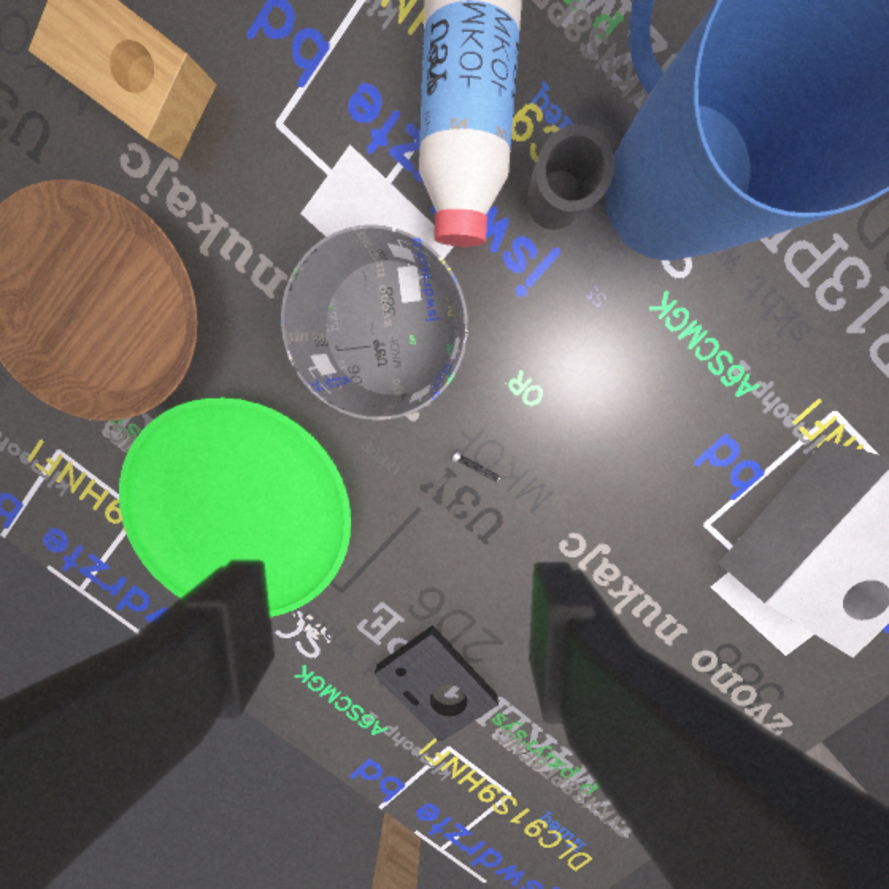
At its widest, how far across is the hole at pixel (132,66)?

2.5 centimetres

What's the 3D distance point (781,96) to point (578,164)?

10.1 centimetres

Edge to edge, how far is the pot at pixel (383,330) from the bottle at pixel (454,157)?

1.2 centimetres

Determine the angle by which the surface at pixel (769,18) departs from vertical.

1 deg

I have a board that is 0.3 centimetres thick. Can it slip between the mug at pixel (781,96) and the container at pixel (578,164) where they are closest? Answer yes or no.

yes

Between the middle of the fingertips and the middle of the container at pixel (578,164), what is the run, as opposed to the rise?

15.1 centimetres

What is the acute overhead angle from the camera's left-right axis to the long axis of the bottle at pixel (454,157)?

87 deg

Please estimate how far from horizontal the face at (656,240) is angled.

87 deg

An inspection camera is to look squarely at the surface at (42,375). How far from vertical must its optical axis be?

46 deg

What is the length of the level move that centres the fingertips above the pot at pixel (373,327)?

6.8 centimetres

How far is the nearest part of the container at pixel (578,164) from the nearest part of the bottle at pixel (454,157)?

1.3 centimetres

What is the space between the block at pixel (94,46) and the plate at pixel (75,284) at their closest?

3.6 centimetres

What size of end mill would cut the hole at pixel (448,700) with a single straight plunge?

3.0 centimetres

